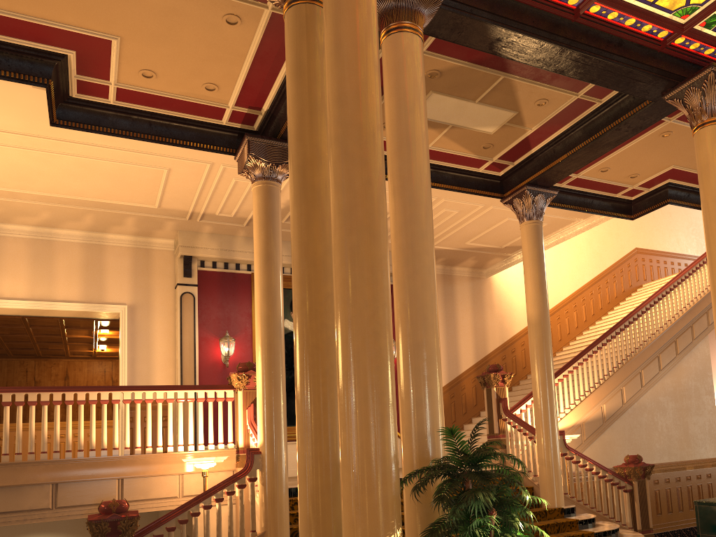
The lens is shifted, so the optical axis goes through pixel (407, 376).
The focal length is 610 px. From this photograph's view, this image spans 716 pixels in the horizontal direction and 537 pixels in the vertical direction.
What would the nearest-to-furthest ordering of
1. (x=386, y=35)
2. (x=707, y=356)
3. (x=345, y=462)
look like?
1. (x=345, y=462)
2. (x=386, y=35)
3. (x=707, y=356)

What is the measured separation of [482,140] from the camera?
28.1ft

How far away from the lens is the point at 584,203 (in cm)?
1071

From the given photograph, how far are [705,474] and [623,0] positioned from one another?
9801mm

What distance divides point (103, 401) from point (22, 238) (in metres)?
5.21

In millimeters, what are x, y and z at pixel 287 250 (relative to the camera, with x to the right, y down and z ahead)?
(-2464, -2577, 12420)

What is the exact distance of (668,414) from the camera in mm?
12438

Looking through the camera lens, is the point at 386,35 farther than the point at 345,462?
Yes

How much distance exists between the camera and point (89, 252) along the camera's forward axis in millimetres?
11303

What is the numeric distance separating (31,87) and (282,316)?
3818 mm

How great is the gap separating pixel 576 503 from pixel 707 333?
6304 millimetres

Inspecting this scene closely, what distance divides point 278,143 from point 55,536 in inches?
480

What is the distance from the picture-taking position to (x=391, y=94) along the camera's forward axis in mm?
4920

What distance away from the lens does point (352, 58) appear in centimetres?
372

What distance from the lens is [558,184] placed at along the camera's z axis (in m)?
10.2

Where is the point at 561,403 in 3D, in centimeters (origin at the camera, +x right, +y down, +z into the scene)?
(286, 49, 1111)

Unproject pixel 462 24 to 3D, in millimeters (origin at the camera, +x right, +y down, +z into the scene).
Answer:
(488, -3322, 5738)

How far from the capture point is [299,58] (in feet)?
14.8

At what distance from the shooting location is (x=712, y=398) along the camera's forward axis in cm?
1313

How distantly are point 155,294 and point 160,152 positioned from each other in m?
3.81

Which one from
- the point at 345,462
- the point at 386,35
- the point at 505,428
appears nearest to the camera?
the point at 345,462

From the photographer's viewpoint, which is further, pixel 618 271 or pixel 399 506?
pixel 618 271

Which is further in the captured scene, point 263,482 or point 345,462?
point 263,482
